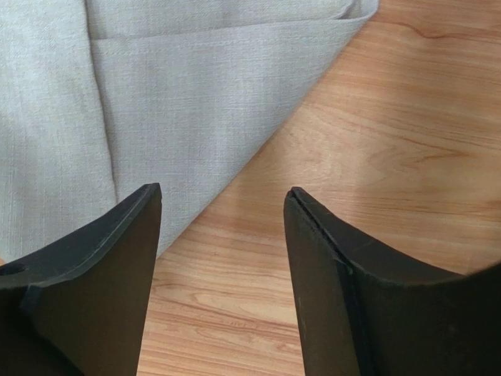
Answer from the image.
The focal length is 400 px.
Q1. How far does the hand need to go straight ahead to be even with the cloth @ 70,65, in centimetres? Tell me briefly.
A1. Roughly 10.5 cm ahead of the tips.

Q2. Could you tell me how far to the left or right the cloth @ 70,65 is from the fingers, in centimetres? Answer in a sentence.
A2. My estimate is 8.9 cm to the left.

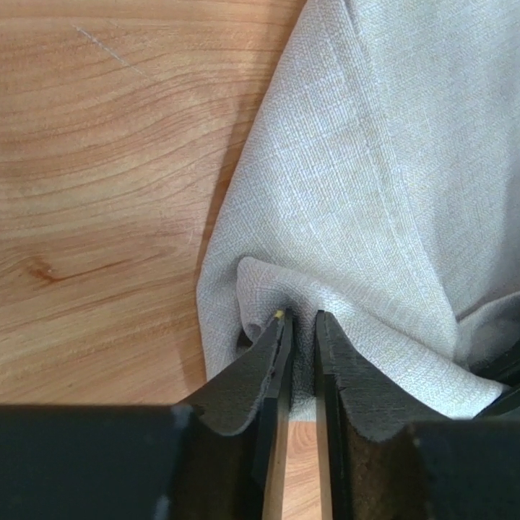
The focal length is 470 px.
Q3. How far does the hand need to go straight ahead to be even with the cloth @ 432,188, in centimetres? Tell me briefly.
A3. Roughly 6.9 cm ahead of the tips.

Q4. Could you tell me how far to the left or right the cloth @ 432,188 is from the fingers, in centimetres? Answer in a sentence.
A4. My estimate is 5.3 cm to the right.

